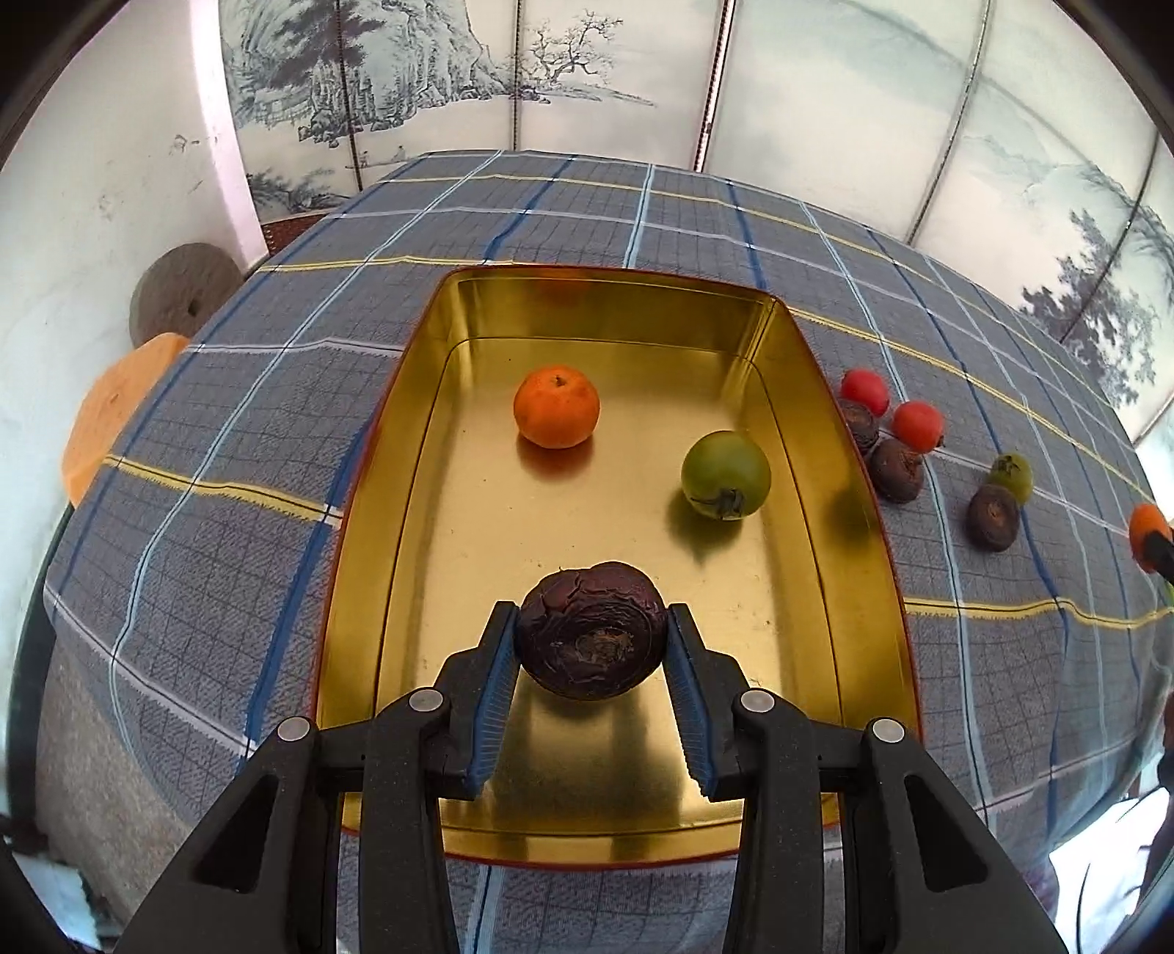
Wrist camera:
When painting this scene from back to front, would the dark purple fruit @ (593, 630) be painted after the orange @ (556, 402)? yes
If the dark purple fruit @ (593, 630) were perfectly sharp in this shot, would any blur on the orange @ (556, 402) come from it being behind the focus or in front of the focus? behind the focus
